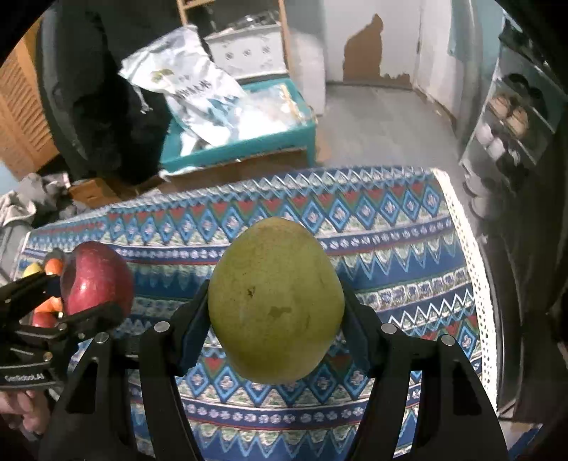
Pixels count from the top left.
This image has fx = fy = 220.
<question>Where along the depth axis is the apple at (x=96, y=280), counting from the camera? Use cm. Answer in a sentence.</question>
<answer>The apple at (x=96, y=280) has a depth from the camera of 10.7 centimeters.</answer>
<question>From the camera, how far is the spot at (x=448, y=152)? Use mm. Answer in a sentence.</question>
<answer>From the viewpoint of this photo, the spot at (x=448, y=152) is 832 millimeters away.</answer>
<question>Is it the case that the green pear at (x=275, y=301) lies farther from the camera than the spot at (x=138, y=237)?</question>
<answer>no</answer>
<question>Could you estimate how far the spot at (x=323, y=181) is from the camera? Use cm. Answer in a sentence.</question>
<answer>The spot at (x=323, y=181) has a depth from the camera of 29.9 centimeters.</answer>
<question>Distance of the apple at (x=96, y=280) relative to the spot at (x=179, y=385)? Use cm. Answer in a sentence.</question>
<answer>The apple at (x=96, y=280) lies at a distance from the spot at (x=179, y=385) of about 18.0 centimeters.</answer>
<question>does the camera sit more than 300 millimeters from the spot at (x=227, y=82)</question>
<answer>yes</answer>
